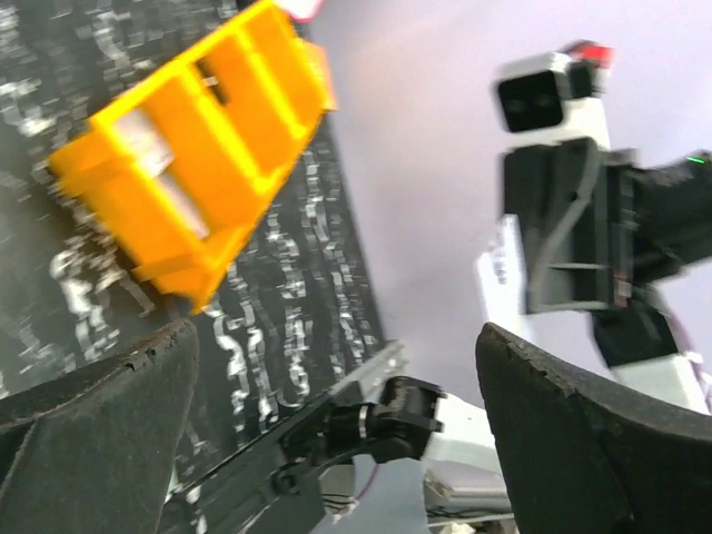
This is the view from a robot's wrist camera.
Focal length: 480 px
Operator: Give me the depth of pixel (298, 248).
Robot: By my estimate, pixel (298, 248) is 652 millimeters from the camera.
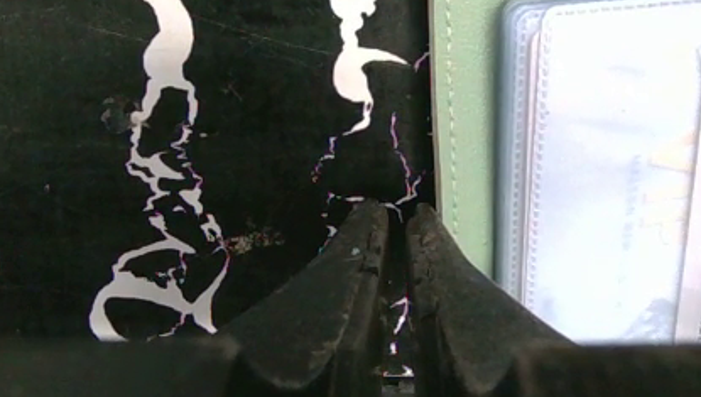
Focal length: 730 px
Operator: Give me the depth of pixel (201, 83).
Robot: By my estimate, pixel (201, 83) is 134 millimeters from the camera.
